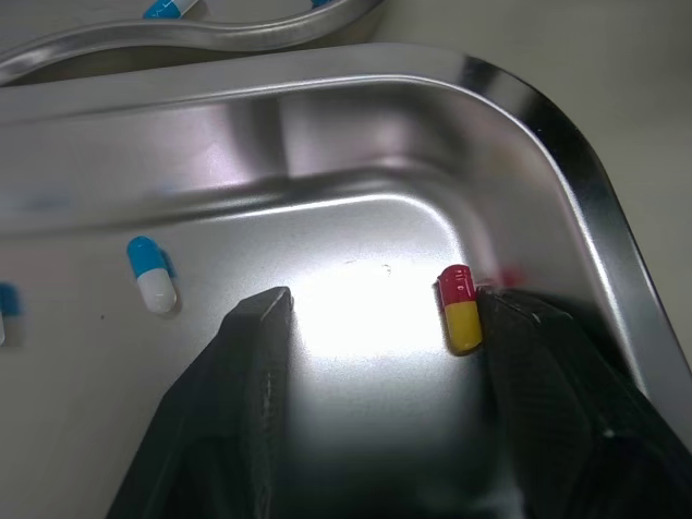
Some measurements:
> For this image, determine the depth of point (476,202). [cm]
Approximately 10.8 centimetres.
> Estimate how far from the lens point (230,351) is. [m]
Approximately 0.077 metres.
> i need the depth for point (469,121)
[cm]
Approximately 10.0 centimetres.
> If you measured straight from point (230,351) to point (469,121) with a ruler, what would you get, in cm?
Approximately 7.3 centimetres.
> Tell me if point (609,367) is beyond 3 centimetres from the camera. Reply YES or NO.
YES.
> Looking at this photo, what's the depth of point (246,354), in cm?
Approximately 7.5 centimetres.
